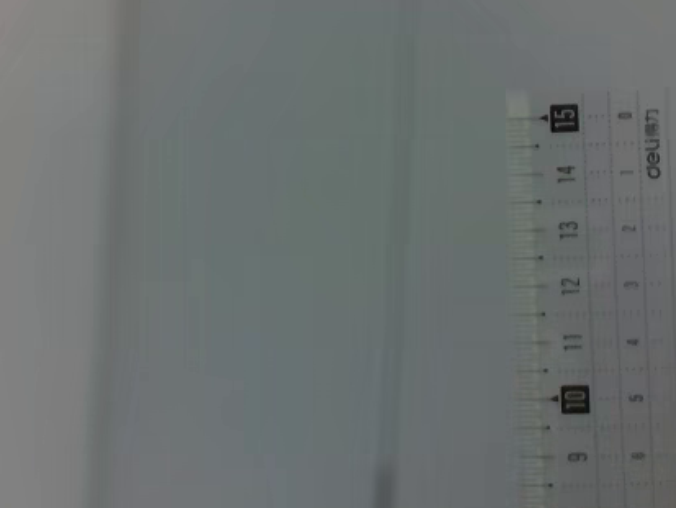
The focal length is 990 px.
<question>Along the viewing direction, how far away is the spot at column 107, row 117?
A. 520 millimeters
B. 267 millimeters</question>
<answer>A</answer>
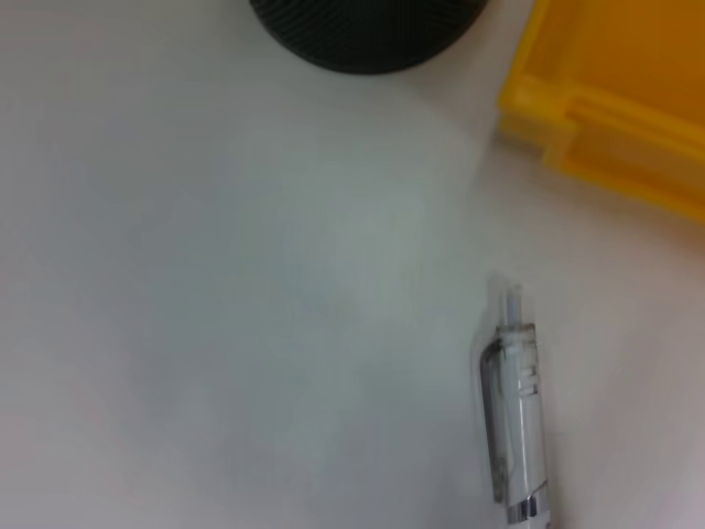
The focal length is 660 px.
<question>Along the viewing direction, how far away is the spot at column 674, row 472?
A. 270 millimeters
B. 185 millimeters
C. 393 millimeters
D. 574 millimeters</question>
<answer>B</answer>
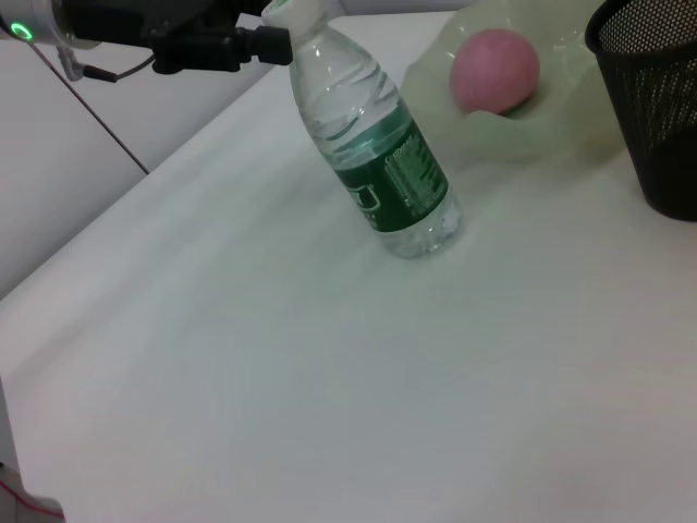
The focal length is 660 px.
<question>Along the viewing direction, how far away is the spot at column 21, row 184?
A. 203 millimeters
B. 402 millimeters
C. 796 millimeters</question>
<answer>C</answer>
